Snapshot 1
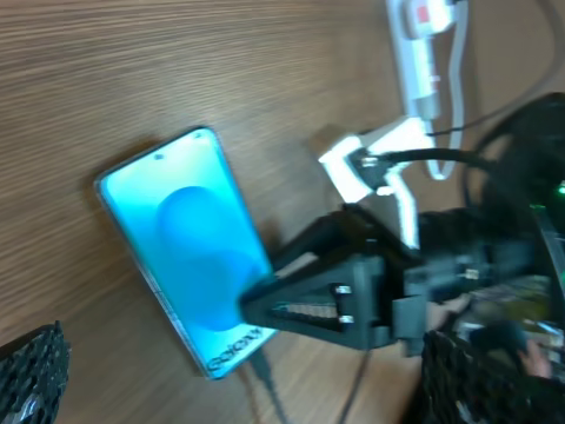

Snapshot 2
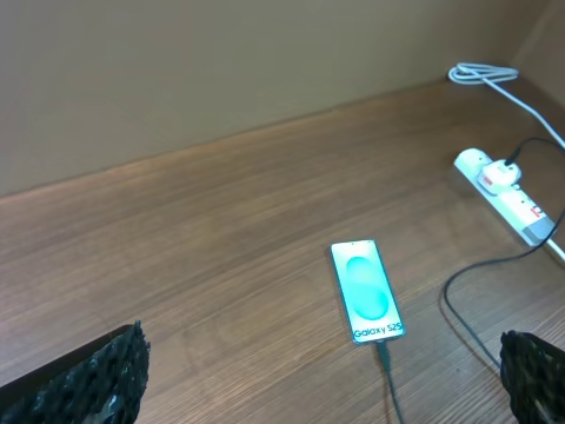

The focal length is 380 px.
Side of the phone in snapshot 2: right.
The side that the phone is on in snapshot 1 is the left.
